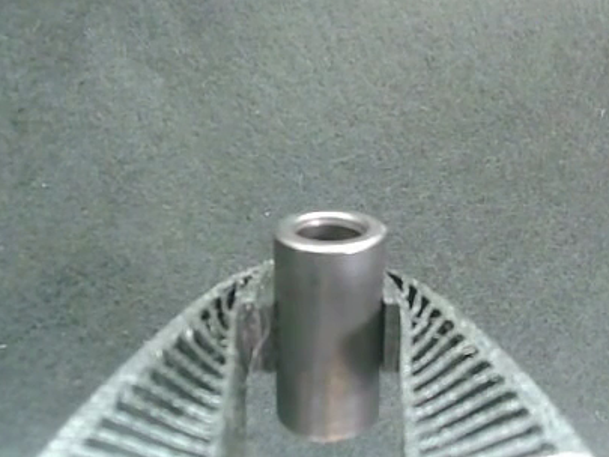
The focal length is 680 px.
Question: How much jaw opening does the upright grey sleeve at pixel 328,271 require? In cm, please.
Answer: ~2.1 centimetres.

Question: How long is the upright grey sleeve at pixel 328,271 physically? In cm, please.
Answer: ~4.0 centimetres.

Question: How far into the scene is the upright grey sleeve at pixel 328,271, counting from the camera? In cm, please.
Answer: ~11.3 centimetres.

